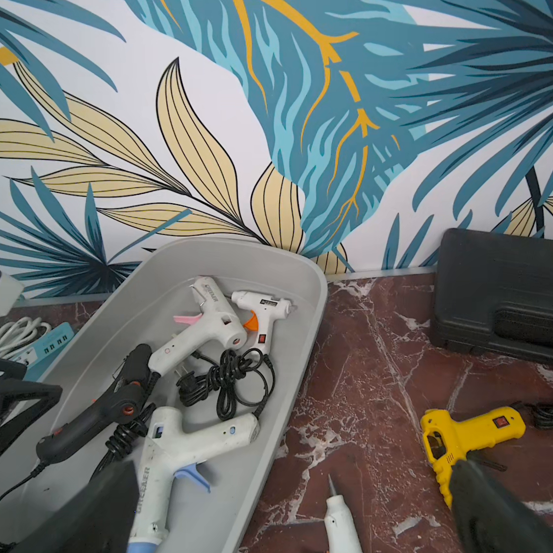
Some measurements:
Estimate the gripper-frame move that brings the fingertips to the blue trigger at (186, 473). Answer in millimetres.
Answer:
In gripper coordinates, the offset from the fingertips to the blue trigger at (186, 473) is 127 millimetres to the left, 270 millimetres down and 199 millimetres forward.
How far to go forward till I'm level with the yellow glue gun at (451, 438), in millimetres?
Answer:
That'd be 208 millimetres.
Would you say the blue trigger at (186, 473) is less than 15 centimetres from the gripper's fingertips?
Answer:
No.
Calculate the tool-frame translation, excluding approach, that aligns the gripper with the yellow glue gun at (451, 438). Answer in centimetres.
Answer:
Shift 18.2 centimetres to the right and 22.4 centimetres down.
